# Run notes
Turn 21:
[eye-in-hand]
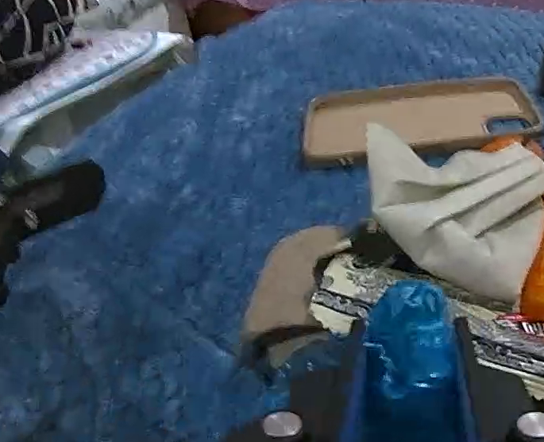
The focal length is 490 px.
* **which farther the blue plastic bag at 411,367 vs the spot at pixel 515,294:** The spot at pixel 515,294
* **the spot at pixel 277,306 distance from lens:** 17.4 centimeters
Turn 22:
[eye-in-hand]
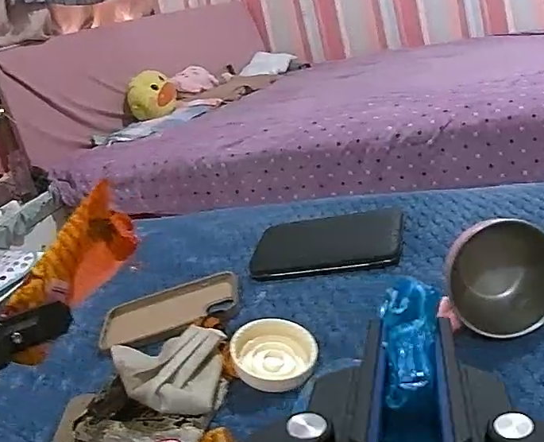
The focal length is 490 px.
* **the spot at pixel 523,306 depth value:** 29.2 centimeters
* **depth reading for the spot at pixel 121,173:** 151.1 centimeters
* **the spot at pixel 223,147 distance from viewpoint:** 130.6 centimeters
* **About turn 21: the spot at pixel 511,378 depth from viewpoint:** 8.4 centimeters
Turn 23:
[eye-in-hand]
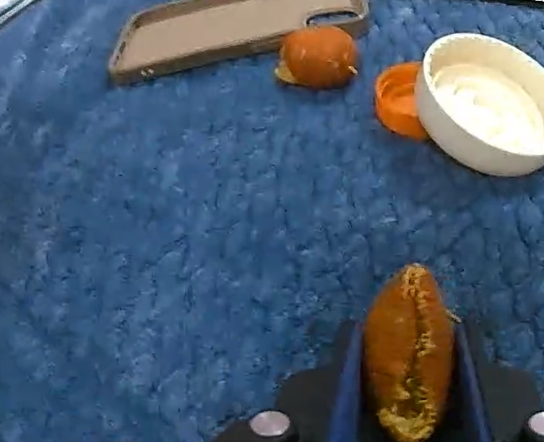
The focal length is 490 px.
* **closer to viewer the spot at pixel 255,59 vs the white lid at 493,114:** The white lid at 493,114
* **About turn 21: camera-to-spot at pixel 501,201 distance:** 16.8 centimeters
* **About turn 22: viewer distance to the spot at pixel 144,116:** 207.6 centimeters
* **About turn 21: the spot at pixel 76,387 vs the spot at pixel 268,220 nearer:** The spot at pixel 76,387
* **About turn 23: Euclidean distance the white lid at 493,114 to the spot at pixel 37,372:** 17.2 centimeters
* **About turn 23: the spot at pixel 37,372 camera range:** 14.1 centimeters
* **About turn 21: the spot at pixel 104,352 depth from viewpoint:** 21.0 centimeters
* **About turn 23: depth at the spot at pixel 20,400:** 13.6 centimeters
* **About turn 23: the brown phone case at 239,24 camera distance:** 26.3 centimeters
